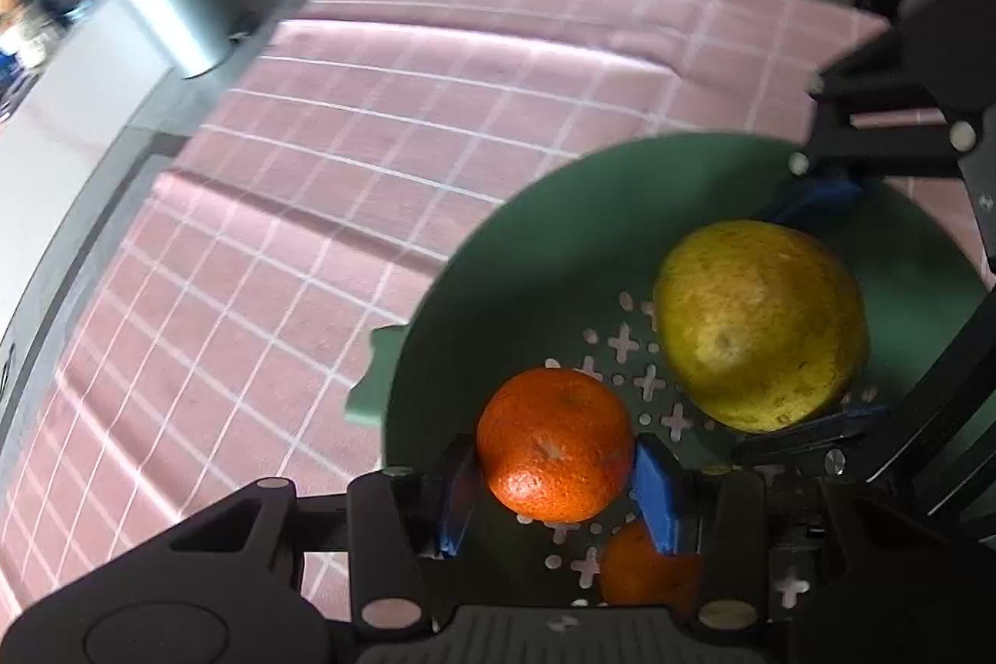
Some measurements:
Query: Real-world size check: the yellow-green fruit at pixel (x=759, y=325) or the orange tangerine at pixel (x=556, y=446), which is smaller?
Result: The orange tangerine.
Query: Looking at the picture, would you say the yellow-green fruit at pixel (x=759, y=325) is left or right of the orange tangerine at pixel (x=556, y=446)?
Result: Right.
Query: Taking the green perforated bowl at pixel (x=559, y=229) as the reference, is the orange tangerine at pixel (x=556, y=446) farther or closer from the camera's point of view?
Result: Closer.
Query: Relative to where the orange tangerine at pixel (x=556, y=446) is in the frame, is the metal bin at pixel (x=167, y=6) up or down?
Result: Up.
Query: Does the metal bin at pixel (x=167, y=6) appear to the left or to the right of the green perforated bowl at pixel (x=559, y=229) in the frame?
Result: Left.
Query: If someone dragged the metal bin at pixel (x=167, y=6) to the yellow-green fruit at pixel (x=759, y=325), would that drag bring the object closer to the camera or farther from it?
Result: Closer.
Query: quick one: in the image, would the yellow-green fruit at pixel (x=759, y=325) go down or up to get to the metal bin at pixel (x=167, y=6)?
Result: Up.
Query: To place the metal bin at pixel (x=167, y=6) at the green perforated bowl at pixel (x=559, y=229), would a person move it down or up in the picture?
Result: Down.
